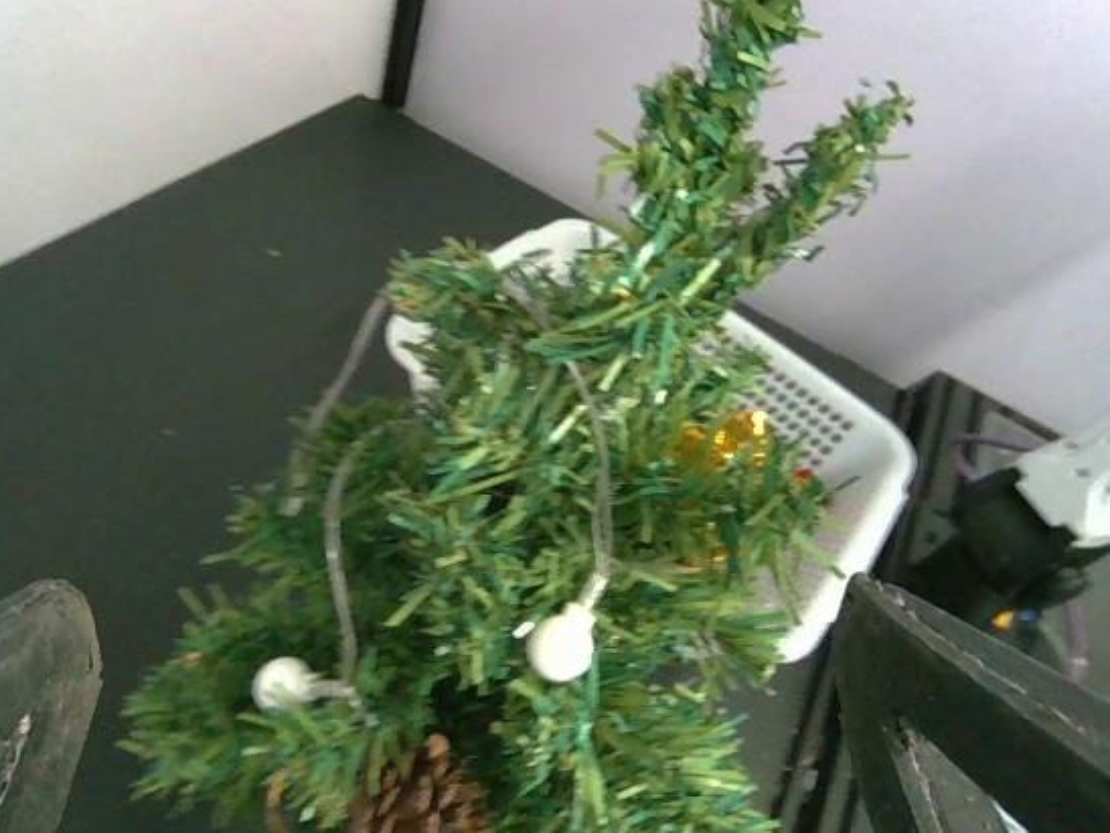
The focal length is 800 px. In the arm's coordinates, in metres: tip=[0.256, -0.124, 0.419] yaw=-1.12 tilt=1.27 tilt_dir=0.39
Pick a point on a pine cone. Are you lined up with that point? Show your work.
Pine cone: pixel (428, 797)
Where the gripper would land if it went straight down: below the picture
Gap right in the picture ≈ 0.019 m
Gap up in the picture ≈ 0.031 m
Picture right, in the arm's axes = (cos(yaw), sin(yaw)) = (cos(-1.12), sin(-1.12)) = (0.436, -0.900)
Picture up, in the arm's axes = (-sin(yaw), cos(yaw)) = (0.900, 0.436)
Move = gap right · picture right + gap up · picture up = 0.019 · (0.436, -0.900) + 0.031 · (0.900, 0.436) = (0.036, -0.004) m
Goal = tip + move = (0.256, -0.124) + (0.036, -0.004) = (0.292, -0.128) m
Length of the move = √(0.036² + (-0.004)²) = 0.036 m
Lined up (within 0.02 m)? 0.036 ≥ 0.02, so no
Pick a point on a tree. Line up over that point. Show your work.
Tree: pixel (558, 463)
Where the gripper would land if it went straight down: below the picture
Gap right in the picture ≈ 0.033 m
Gap up in the picture ≈ 0.074 m
Picture right, in the arm's axes = (cos(yaw), sin(yaw)) = (cos(-1.12), sin(-1.12)) = (0.436, -0.900)
Picture up, in the arm's axes = (-sin(yaw), cos(yaw)) = (0.900, 0.436)
Move = gap right · picture right + gap up · picture up = 0.033 · (0.436, -0.900) + 0.074 · (0.900, 0.436) = (0.081, 0.003) m
Goal = tip + move = (0.256, -0.124) + (0.081, 0.003) = (0.337, -0.121) m
Length of the move = √(0.081² + 0.003²) = 0.081 m
Lined up already (within 0.02 m)? 0.081 ≥ 0.02, so no
